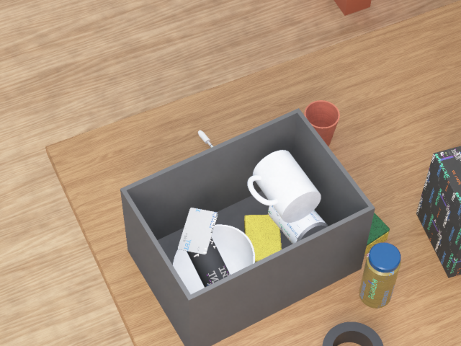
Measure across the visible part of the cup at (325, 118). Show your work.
Physical size ≈ 7.8 cm
Edge pixels: (313, 101), (334, 130)
Apparent size = √((334 - 313)² + (130 - 101)²) = 36 px
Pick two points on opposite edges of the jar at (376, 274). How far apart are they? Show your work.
Physical size ≈ 6.0 cm
Edge pixels: (364, 271), (396, 279)
Apparent size = √((396 - 364)² + (279 - 271)²) = 33 px
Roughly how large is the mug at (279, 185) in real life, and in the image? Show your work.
Physical size ≈ 13.3 cm
Edge pixels: (261, 160), (303, 217)
Apparent size = √((303 - 261)² + (217 - 160)²) = 71 px
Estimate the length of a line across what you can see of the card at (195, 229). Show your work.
Physical size ≈ 5.1 cm
Edge pixels: (184, 227), (211, 234)
Apparent size = √((211 - 184)² + (234 - 227)²) = 28 px
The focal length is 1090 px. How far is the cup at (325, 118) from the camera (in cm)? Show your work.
Distance = focal length · physical size / apparent size = 1090 · 7.8 / 36 = 236.2 cm
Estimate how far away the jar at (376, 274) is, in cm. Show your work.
Distance = focal length · physical size / apparent size = 1090 · 6.0 / 33 = 198.2 cm
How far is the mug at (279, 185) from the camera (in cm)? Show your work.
Distance = focal length · physical size / apparent size = 1090 · 13.3 / 71 = 204.2 cm
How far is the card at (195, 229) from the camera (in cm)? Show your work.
Distance = focal length · physical size / apparent size = 1090 · 5.1 / 28 = 198.5 cm
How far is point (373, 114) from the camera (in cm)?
234.5
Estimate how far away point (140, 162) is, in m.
2.265
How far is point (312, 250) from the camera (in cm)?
194.3
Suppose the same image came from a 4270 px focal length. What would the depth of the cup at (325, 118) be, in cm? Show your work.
Distance = focal length · physical size / apparent size = 4270 · 7.8 / 36 = 925.2 cm
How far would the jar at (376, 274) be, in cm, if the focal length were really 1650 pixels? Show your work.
Distance = focal length · physical size / apparent size = 1650 · 6.0 / 33 = 300.0 cm
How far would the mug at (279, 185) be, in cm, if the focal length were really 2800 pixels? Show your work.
Distance = focal length · physical size / apparent size = 2800 · 13.3 / 71 = 524.5 cm
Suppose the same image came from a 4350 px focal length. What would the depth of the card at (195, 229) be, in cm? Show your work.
Distance = focal length · physical size / apparent size = 4350 · 5.1 / 28 = 792.3 cm
